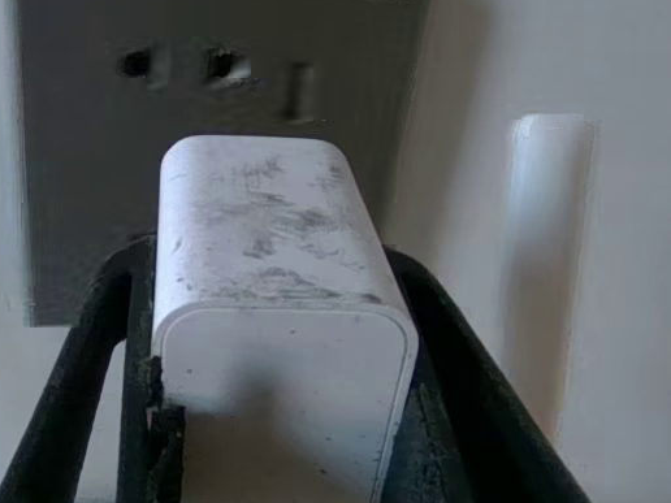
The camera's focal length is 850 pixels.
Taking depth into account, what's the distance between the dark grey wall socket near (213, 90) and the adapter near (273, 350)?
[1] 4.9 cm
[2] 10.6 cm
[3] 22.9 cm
2
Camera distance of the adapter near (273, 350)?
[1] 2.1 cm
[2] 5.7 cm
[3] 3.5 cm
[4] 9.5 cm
4
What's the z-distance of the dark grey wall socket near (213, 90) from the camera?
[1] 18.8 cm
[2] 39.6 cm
1
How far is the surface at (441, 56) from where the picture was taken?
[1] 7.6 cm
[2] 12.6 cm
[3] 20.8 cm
3
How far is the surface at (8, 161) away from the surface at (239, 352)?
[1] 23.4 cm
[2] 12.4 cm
2
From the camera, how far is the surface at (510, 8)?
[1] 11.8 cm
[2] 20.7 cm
2
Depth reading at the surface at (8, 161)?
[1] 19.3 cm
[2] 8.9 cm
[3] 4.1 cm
1
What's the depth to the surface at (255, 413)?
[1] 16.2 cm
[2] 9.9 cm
2
